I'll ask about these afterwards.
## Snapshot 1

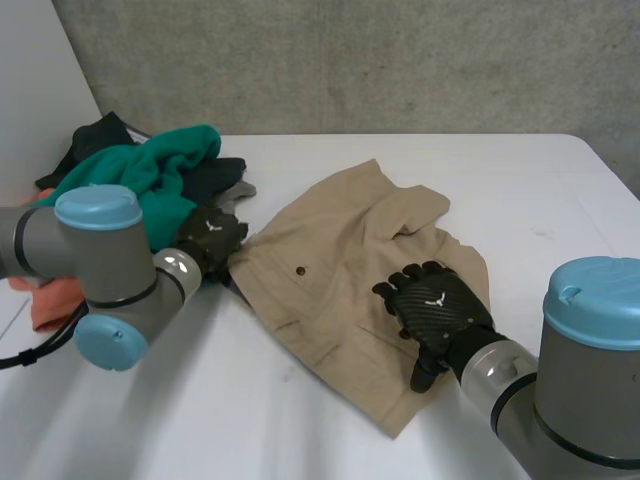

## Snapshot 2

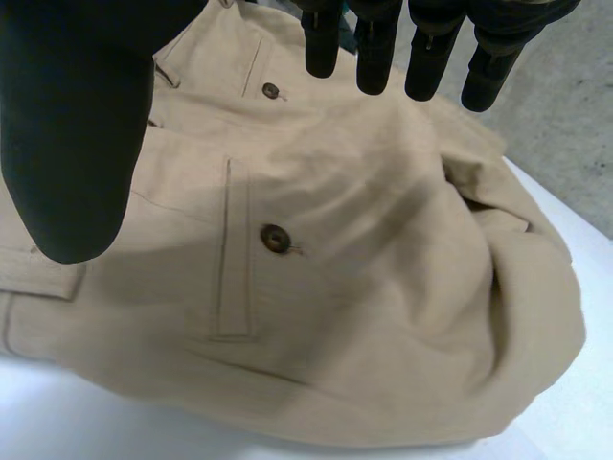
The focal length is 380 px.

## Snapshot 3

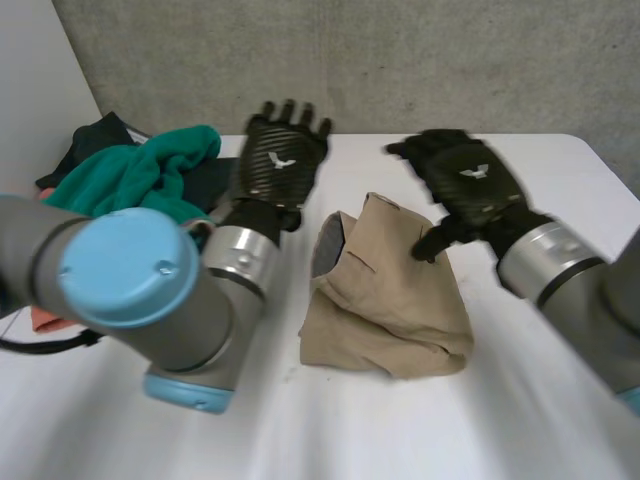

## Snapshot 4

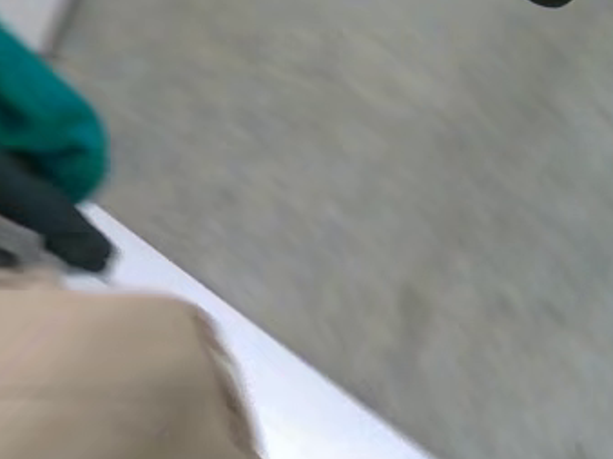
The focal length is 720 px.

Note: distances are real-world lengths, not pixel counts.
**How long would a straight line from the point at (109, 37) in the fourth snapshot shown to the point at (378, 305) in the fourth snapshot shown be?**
48.9 cm

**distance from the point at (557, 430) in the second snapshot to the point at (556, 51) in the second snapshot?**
59.9 cm

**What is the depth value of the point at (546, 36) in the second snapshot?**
59.7 cm

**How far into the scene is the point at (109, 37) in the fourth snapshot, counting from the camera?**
89.0 cm

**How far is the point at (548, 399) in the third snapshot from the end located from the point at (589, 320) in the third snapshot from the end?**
15.1 cm

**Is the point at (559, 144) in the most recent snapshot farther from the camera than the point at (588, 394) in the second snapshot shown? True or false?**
true

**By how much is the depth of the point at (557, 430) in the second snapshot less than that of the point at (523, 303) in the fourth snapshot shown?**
42.2 cm

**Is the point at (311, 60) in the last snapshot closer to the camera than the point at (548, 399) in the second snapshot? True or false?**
false

